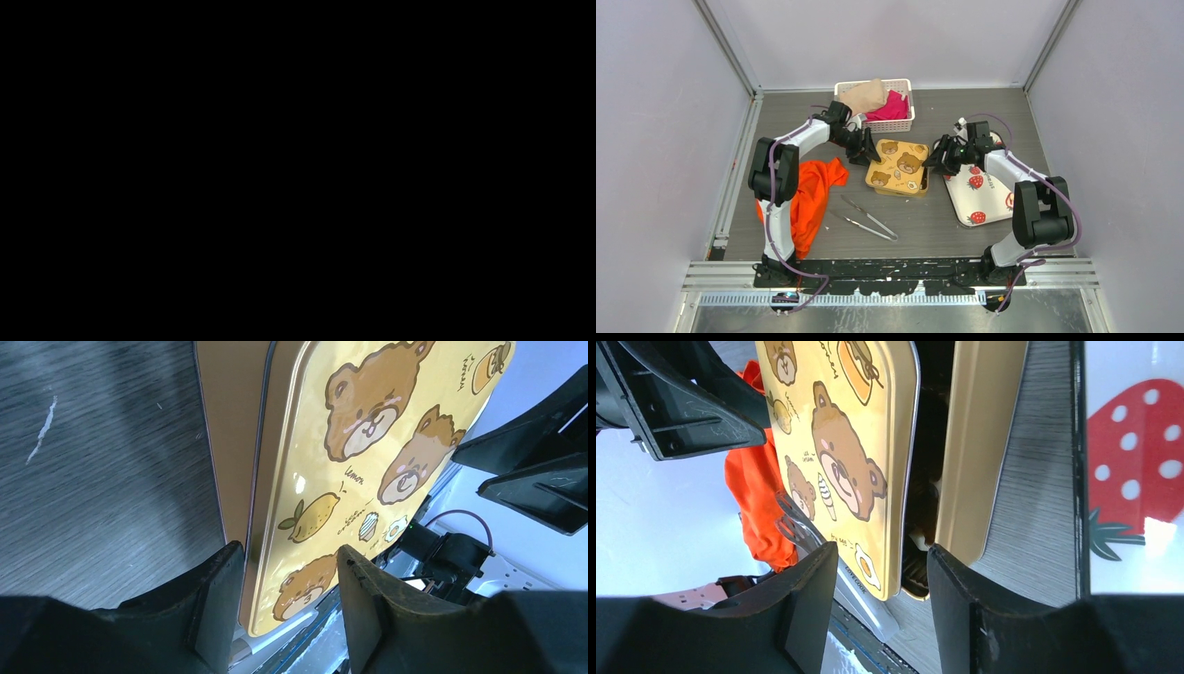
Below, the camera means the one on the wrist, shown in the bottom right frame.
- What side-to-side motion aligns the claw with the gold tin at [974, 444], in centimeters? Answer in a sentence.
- I need to move sideways to line up with the gold tin at [974, 444], and the move is 4.7 centimeters to the right.
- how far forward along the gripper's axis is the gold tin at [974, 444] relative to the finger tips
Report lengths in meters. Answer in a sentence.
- The forward distance from the fingertips along the tool axis to the gold tin at [974, 444] is 0.040 meters.
